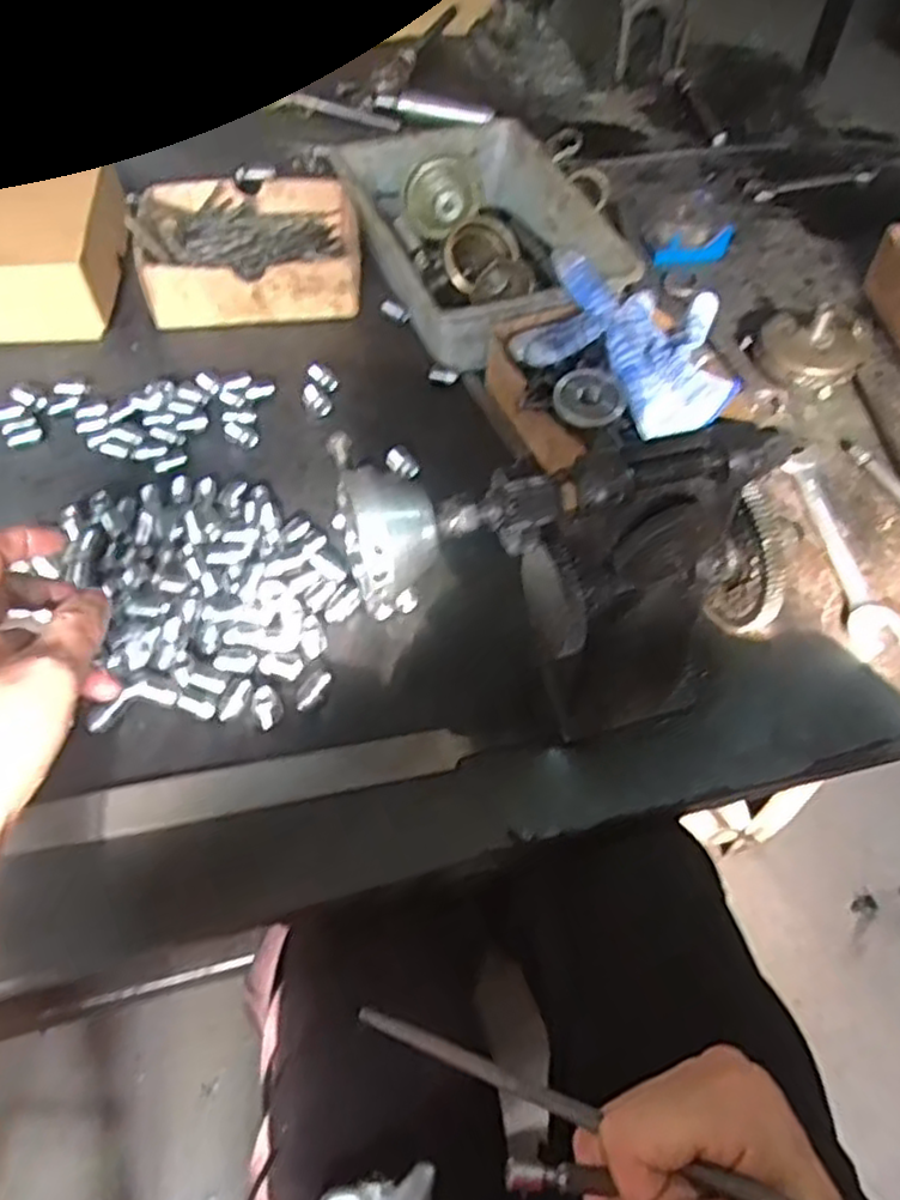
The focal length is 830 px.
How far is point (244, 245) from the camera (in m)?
0.648
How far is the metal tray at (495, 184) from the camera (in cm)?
67.8
